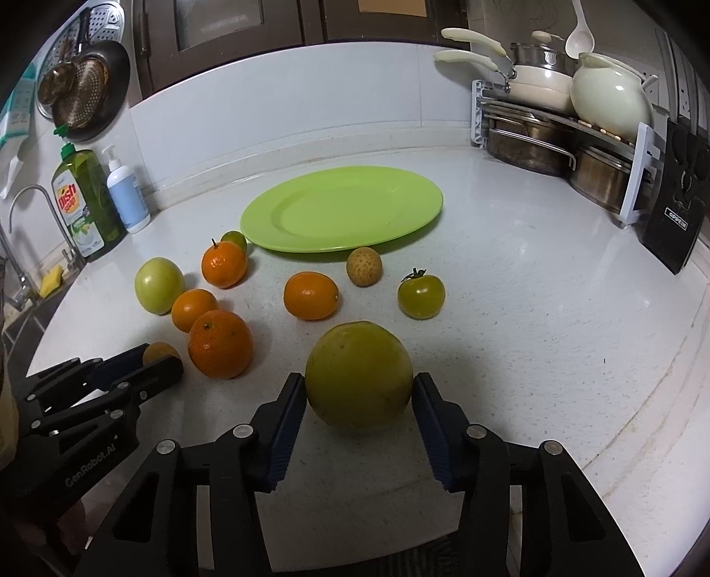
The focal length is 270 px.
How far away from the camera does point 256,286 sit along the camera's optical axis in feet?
0.691

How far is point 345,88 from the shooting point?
0.400 meters

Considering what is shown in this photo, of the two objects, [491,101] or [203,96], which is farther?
[491,101]

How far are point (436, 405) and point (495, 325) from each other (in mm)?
96

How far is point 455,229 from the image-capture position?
24.7 cm

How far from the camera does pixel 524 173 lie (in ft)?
1.264

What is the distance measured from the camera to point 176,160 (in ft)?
1.287

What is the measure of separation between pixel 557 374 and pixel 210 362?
0.200m

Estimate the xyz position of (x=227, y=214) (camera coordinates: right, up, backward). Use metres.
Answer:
(-0.185, 0.129, -0.338)

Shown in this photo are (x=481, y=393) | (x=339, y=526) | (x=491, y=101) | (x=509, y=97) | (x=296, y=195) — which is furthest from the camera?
(x=491, y=101)

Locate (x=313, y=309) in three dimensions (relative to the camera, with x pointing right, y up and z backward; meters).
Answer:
(-0.027, -0.002, -0.164)

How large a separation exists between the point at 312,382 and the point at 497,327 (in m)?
0.121

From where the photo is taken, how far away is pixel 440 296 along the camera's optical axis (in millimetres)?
157

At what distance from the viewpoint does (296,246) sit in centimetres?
21.1

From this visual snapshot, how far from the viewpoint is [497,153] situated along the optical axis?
16.96 inches

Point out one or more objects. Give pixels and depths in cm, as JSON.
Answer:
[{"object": "large yellow-green fruit", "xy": [358, 375], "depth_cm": 9.8}]

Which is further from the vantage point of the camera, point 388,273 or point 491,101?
point 491,101

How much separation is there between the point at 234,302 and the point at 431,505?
0.190 meters
